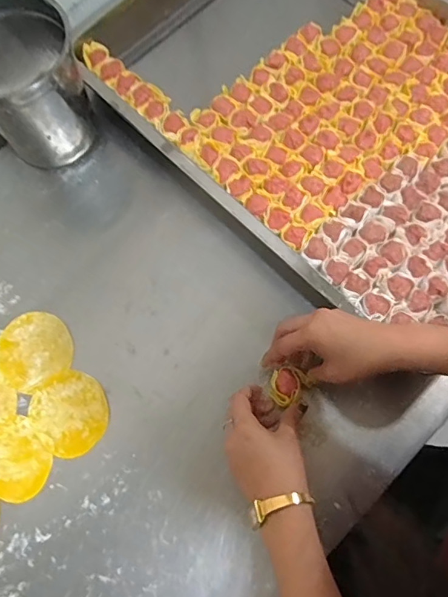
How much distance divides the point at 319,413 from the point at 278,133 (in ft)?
1.070

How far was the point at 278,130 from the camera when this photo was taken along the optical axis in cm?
58.9

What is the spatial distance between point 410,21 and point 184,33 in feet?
1.030

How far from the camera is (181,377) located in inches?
20.44

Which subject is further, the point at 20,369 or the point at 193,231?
the point at 193,231

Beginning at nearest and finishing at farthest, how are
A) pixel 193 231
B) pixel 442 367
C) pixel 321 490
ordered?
pixel 442 367, pixel 321 490, pixel 193 231

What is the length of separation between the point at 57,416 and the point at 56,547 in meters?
0.132

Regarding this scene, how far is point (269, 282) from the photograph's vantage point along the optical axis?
55.9cm

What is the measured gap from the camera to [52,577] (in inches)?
17.90

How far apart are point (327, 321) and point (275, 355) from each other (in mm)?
68

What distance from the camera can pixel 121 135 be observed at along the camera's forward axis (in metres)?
0.636

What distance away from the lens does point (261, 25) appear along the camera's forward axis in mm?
751

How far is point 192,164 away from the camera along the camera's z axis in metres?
0.560

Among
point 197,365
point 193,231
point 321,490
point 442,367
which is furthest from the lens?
point 193,231

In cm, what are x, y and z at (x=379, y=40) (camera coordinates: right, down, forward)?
(19.0, -30.9, 62.2)

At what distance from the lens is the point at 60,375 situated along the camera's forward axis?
0.528m

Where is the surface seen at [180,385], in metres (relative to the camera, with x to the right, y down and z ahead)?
(-0.047, 0.095, 0.517)

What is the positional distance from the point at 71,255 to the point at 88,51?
256mm

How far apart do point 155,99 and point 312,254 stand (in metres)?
0.271

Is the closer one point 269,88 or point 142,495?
point 142,495

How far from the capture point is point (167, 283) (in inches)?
21.99

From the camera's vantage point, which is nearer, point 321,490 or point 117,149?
point 321,490

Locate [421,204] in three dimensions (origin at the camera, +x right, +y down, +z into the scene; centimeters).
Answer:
(21.8, -10.2, 54.2)
